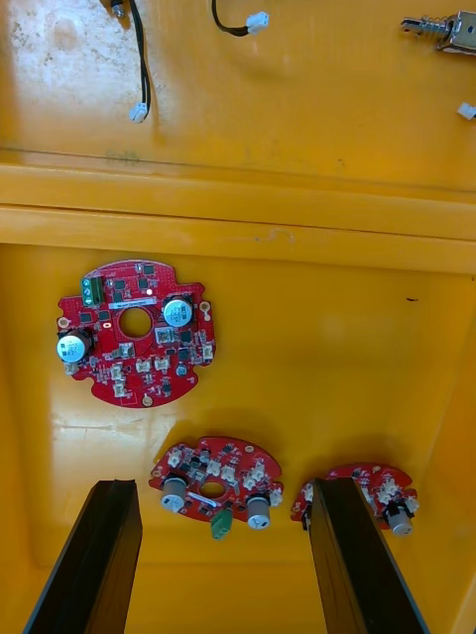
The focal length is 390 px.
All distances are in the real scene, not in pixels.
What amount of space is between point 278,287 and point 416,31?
0.148m

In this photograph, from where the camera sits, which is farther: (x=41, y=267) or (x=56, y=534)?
(x=56, y=534)

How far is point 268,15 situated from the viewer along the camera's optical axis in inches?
7.47

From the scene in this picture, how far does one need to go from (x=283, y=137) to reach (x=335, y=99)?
3.3cm

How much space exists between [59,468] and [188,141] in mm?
237

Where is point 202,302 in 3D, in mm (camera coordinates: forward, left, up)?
(234, 15, 3)

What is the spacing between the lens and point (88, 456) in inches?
10.80

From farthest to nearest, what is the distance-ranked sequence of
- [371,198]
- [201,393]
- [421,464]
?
[421,464] > [201,393] > [371,198]

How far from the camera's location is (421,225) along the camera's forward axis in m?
0.165

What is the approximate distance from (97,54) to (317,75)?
0.112 metres

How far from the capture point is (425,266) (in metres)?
0.172

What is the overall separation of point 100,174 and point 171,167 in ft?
0.218

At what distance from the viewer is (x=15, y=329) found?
9.36 inches

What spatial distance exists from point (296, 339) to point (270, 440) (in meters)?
0.081

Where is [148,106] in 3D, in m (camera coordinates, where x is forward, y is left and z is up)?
(0.201, 0.042, 0.104)

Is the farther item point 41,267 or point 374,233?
point 41,267

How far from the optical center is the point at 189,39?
19.1 centimetres

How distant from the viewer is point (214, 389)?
262 mm

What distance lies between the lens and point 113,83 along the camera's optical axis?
0.196 m

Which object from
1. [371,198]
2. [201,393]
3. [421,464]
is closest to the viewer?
[371,198]

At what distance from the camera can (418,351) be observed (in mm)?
262

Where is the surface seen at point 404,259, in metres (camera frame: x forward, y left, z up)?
(0.170, -0.077, 0.021)

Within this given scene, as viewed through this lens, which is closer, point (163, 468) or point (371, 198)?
point (371, 198)
